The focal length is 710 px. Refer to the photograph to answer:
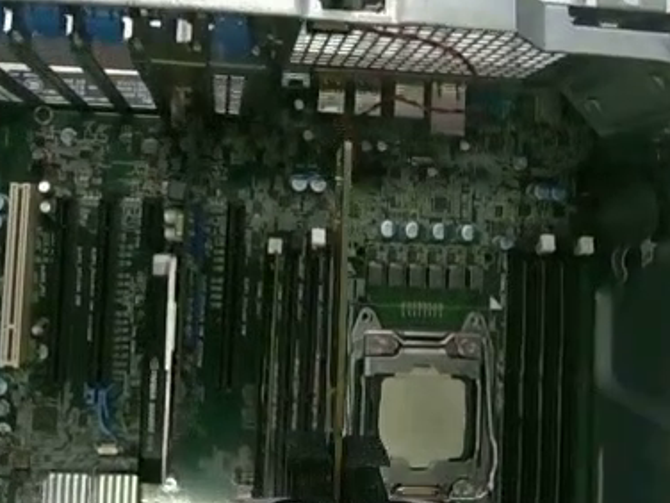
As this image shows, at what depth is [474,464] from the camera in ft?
1.20

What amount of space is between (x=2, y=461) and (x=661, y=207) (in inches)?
12.88

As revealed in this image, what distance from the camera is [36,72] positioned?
10.47 inches

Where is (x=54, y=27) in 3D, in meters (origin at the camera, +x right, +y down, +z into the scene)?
(-0.092, -0.073, 0.220)

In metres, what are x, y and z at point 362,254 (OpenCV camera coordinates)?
(0.013, 0.001, 0.359)

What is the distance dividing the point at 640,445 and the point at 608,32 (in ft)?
0.65

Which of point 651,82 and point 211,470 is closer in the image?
point 651,82

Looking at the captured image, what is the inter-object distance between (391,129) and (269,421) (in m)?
0.16

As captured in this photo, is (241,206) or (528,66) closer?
(528,66)

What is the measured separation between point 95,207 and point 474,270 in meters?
0.19

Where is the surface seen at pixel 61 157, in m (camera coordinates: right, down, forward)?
(-0.134, -0.046, 0.335)

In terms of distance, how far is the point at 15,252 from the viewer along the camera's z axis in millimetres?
320

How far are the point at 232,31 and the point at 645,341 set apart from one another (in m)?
0.24

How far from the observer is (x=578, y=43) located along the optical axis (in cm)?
23.1

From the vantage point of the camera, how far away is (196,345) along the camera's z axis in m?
0.35

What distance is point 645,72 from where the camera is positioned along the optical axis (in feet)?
0.84

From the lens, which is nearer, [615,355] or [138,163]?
[138,163]

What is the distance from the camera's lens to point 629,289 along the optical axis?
13.92 inches

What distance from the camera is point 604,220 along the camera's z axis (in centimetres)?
36.9

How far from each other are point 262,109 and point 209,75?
0.282ft

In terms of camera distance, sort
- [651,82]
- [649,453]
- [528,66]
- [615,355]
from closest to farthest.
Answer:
[651,82] → [528,66] → [649,453] → [615,355]

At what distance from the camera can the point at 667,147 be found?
0.32 metres

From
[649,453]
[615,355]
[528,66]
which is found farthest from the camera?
[615,355]
